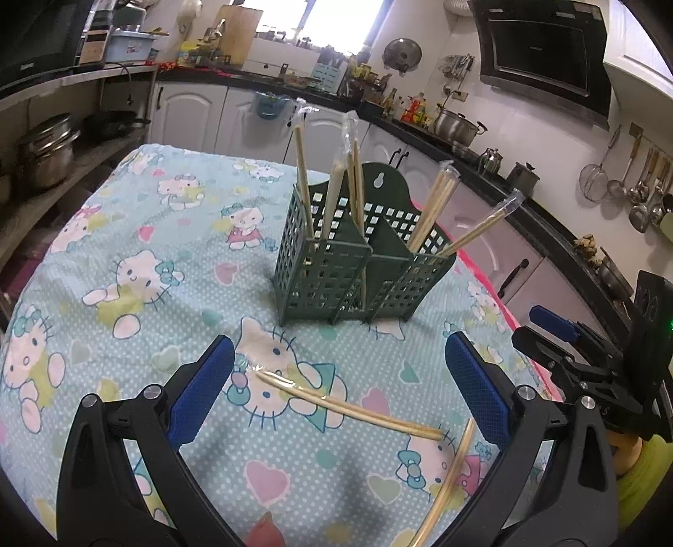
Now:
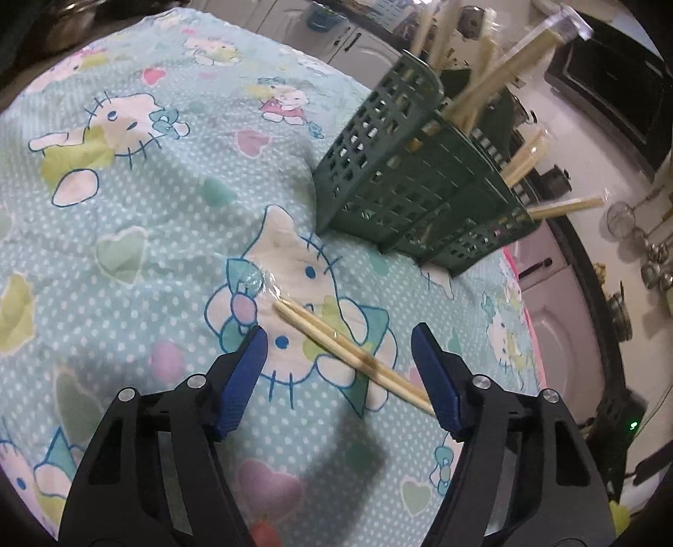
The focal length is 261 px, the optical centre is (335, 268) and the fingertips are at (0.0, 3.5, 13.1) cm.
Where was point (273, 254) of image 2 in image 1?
[252, 346]
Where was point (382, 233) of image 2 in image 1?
[324, 312]
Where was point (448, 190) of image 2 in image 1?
[352, 273]
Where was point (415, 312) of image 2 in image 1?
[362, 359]
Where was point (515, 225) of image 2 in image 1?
[431, 268]
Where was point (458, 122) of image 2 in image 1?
[353, 215]
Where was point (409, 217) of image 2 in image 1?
[336, 297]
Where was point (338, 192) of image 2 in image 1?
[283, 296]
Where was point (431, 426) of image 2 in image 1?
[390, 435]
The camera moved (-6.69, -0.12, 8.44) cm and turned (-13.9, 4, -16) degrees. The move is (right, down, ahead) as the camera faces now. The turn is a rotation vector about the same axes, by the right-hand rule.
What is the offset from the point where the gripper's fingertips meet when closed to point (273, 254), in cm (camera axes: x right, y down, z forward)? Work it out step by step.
In image 1: (252, 346)
Lens distortion: too large to triangulate
Depth by eye ≈ 13.7 cm
Right of the camera = (x - centre x) · depth / focal length = (273 - 335) · 13.7 / 261 = -3.3 cm
Down from the camera = (y - centre y) · depth / focal length = (254 - 268) · 13.7 / 261 = -0.7 cm
From the fingertips = (right, down, depth) - fingertips = (-3.3, -0.7, 13.7) - (0.0, 3.5, 13.1) = (-3.3, -4.2, 0.6) cm
Between the fingers? no
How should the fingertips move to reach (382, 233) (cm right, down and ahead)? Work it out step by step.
In image 1: (324, 312)
Lens distortion: small
Without the rotation = (324, 312) rotated by (13.9, -4, 16) degrees = (303, 242)
Disparity in x = 303 - 382 = -79 px
Pixels from centre = 303 - 335 = -32 px
Depth = (focal length · move right - pixels from centre · move ahead) / disparity = (261 · (-6.69) - (-32) · 8.44) / (-79) = (-1746.09 - (-270.08)) / (-79) = -1476.01 / (-79) = 18.7 cm
Right of the camera = (x - centre x) · depth / focal length = (382 - 335) · 18.7 / 261 = 3.4 cm
Down from the camera = (y - centre y) · depth / focal length = (233 - 268) · 18.7 / 261 = -2.5 cm
From the fingertips = (right, down, depth) - fingertips = (3.4, -2.5, 18.7) - (0.0, 3.5, 13.1) = (3.4, -6.0, 5.6) cm
Between the fingers? no
